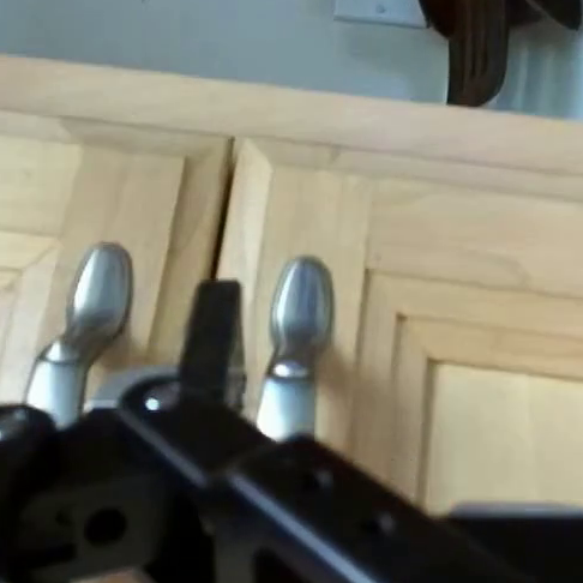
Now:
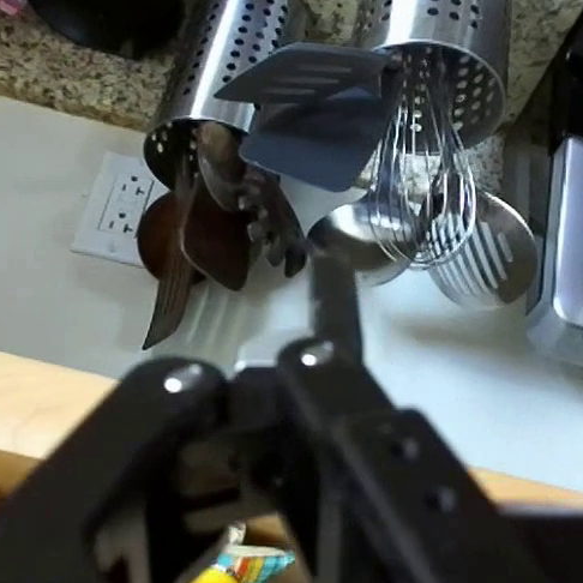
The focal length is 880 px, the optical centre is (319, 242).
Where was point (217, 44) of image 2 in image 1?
out of view
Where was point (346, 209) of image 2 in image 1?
out of view
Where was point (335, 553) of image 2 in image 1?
on the gripper
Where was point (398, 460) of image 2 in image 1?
on the gripper
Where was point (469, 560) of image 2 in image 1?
on the gripper
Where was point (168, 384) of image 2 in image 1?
on the gripper
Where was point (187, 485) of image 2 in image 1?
on the gripper
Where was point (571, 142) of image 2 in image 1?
out of view
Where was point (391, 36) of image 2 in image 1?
out of view
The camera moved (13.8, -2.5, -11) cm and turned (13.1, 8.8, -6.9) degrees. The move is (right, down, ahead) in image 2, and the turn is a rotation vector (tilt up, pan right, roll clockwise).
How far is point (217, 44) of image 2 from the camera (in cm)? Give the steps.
In image 1: out of view, so can't triangulate
Depth by eye ~ 75.1 cm
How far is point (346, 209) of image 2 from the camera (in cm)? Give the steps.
In image 1: out of view, so can't triangulate
Depth by eye ~ 67.9 cm
